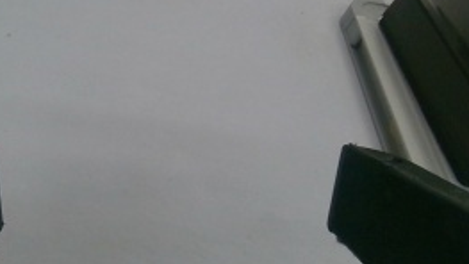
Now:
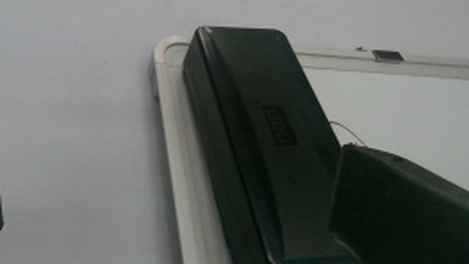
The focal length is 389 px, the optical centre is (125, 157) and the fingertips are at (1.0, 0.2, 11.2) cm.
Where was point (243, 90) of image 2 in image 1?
[459, 31]
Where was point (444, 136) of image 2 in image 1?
out of view
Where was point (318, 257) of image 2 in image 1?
out of view
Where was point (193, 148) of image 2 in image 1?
[399, 82]
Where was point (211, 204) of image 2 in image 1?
[429, 134]
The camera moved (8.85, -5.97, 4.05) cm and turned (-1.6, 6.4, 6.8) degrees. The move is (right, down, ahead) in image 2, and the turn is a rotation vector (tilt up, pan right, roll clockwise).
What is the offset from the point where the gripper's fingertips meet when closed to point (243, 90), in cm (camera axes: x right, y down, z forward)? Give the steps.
Same point in image 1: (459, 31)
Lens distortion: small
Without the rotation = (459, 31) rotated by (1.6, -6.4, -6.8) degrees = (377, -4)
Shift in x = 377 - 243 = 134 px
Pixels from centre = 377 - 125 = 252 px
Depth = (focal length × move right - pixels from centre × move ahead) / shift = (389 × 8.85 - 252 × 4.05) / 134 = (3442.65 - 1020.6) / 134 = 2422.05 / 134 = 18.1 cm
Right of the camera = (x - centre x) × depth / focal length = (243 - 125) × 18.1 / 389 = 5.5 cm
Down from the camera = (y - centre y) × depth / focal length = (90 - 157) × 18.1 / 389 = -3.1 cm
From the fingertips = (right, down, depth) - fingertips = (5.5, -3.1, 18.1) - (1.0, 0.2, 11.2) = (4.5, -3.3, 6.9) cm
Is that point where the fingertips would close? no
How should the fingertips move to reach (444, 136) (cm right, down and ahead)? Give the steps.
Same point in image 1: out of view, so can't triangulate
Estimated depth ≈ 21.8 cm
Right of the camera ≈ 18.2 cm
Down from the camera ≈ -1.2 cm
From the fingertips = (right, down, depth) - fingertips = (18.2, -1.2, 21.8) - (1.0, 0.2, 11.2) = (17.2, -1.4, 10.6) cm
Is that point where the fingertips would close? no
